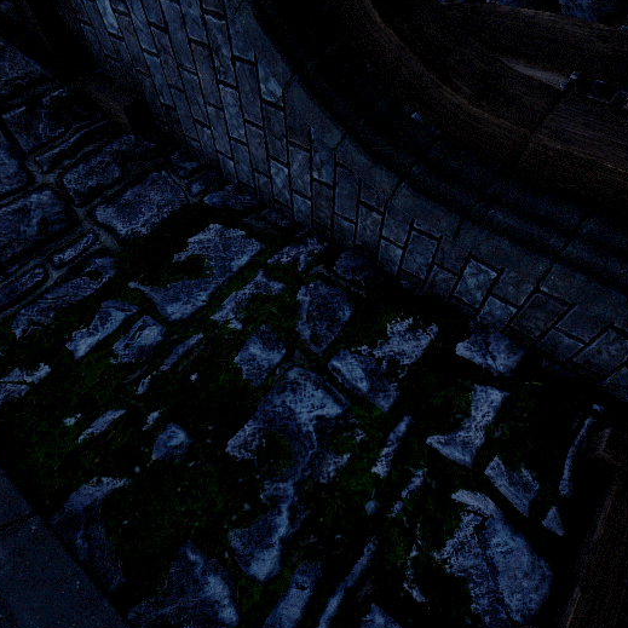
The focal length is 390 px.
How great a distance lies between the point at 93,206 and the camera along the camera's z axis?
9.55ft

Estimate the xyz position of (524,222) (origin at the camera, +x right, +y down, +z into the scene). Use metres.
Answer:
(0.88, -0.38, 1.61)

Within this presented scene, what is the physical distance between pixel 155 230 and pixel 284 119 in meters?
1.26

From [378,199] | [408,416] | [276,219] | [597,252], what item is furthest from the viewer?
[276,219]

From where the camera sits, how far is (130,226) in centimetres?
287

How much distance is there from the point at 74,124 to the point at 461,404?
137 inches

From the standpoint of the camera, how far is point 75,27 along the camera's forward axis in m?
3.06

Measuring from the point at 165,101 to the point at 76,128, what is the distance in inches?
29.4

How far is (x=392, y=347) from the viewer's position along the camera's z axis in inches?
92.0

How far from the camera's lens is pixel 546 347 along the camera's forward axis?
2221 millimetres

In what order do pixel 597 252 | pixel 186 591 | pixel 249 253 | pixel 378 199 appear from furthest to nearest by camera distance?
pixel 249 253, pixel 378 199, pixel 186 591, pixel 597 252

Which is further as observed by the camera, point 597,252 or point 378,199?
point 378,199

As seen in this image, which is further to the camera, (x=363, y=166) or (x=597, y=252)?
(x=363, y=166)

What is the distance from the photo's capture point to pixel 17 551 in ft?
5.36

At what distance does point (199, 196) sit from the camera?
3070 millimetres

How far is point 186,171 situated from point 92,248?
38.5 inches

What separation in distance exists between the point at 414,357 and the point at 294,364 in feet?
2.34

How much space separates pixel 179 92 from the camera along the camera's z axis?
110 inches

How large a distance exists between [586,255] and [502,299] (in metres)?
0.69

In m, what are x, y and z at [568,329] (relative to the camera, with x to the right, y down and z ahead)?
(1.35, 0.08, 2.04)

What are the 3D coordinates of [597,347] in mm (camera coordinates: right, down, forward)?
(1474, 178, 2002)

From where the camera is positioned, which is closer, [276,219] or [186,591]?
[186,591]

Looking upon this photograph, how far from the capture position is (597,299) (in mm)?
1523
